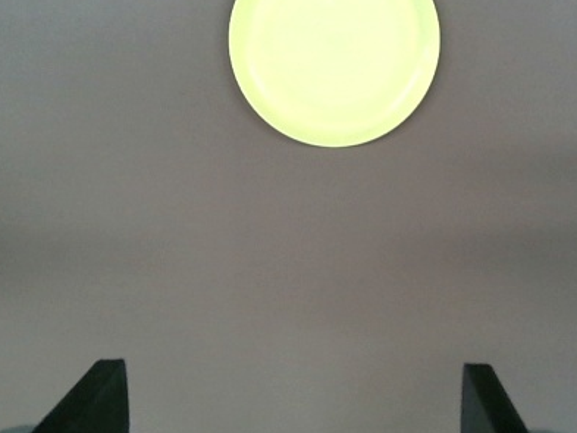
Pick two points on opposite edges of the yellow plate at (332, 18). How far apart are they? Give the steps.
Real span ~ 18.5 cm
Edge pixels: (229, 38), (438, 38)
Span in the image = 438 - 229 = 209 px
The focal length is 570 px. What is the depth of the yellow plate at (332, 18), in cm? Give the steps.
Distance = focal length * real span / span in the image = 570 * 18.5 / 209 = 50.5 cm
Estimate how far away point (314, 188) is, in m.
0.55
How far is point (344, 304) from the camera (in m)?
0.58
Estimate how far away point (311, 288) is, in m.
0.57
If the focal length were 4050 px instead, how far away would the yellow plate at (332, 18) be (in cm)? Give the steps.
Distance = focal length * real span / span in the image = 4050 * 18.5 / 209 = 358.5 cm
